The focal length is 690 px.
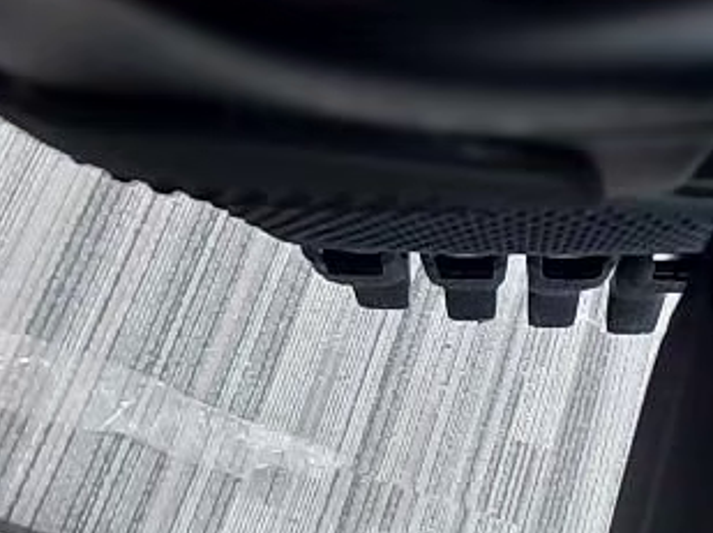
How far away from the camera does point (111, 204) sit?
1.970 feet

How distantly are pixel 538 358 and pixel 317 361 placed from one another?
20.3cm

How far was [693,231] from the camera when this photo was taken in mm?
63

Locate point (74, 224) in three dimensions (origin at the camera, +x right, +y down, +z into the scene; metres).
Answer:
(-0.205, -0.027, 0.592)

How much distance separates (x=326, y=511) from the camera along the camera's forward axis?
55.8 centimetres

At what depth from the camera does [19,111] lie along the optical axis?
68 millimetres

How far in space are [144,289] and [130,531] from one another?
0.18 m

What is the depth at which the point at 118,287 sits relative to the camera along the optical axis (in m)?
0.58

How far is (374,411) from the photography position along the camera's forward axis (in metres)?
0.58

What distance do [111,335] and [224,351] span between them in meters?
0.08

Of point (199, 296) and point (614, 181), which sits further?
point (199, 296)

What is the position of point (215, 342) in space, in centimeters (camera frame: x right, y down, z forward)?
(-10.8, 6.2, 58.2)

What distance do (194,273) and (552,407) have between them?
12.87 inches

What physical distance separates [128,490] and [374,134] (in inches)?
21.46

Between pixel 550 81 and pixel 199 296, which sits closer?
pixel 550 81

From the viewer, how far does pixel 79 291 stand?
578 mm

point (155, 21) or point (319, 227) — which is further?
point (319, 227)

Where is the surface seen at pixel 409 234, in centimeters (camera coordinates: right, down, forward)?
(0.6, -0.4, 8.5)

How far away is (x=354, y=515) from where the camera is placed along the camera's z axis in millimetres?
560

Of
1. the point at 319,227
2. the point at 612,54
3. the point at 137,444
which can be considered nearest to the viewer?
the point at 612,54

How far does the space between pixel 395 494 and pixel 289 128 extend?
55.1 cm

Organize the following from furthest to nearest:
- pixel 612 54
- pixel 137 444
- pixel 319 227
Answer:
pixel 137 444, pixel 319 227, pixel 612 54

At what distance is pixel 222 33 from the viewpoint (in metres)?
0.05
